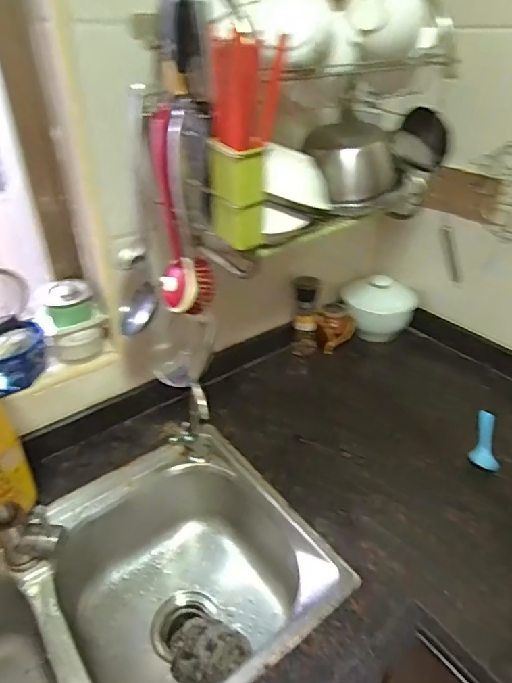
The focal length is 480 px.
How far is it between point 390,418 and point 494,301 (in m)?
0.322

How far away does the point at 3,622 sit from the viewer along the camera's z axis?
802 millimetres

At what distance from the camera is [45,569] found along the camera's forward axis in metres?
0.715

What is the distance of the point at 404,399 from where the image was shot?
102.8 centimetres

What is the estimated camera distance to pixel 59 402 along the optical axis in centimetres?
85.4

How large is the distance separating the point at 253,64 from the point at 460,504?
27.68 inches

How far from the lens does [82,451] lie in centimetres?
90.9

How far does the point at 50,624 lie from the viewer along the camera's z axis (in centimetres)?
67.2

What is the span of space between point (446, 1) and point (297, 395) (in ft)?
2.735

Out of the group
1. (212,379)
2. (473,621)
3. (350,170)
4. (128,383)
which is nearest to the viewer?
(473,621)

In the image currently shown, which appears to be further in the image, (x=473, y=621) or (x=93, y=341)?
(x=93, y=341)

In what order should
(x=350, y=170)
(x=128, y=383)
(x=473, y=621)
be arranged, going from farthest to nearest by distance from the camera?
1. (x=128, y=383)
2. (x=350, y=170)
3. (x=473, y=621)

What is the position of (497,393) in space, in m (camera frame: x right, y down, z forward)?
(0.512, 0.108, 1.001)

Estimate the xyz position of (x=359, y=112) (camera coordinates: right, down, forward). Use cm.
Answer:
(21.4, -47.2, 95.9)

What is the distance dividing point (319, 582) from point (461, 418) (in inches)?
18.41

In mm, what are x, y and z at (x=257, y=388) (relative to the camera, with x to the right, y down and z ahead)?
(5, 100, 1038)

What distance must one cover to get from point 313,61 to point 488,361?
77.0 centimetres

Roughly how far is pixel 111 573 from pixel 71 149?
2.310 ft

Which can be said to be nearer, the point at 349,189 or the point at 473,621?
the point at 473,621

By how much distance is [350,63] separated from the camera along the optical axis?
1.976 ft

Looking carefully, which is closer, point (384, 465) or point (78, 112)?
point (78, 112)

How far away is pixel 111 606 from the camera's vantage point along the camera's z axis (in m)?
0.834

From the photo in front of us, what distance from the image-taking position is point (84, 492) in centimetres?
82.5
